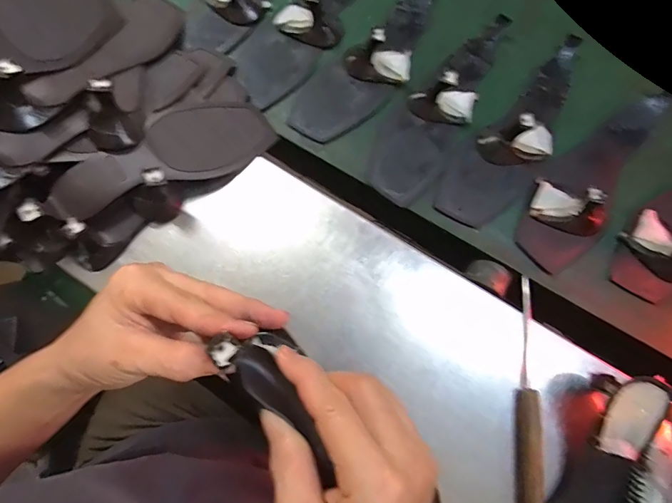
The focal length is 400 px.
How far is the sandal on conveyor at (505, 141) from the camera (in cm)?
40.2
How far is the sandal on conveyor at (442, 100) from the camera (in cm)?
41.1
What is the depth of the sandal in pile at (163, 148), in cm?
38.5
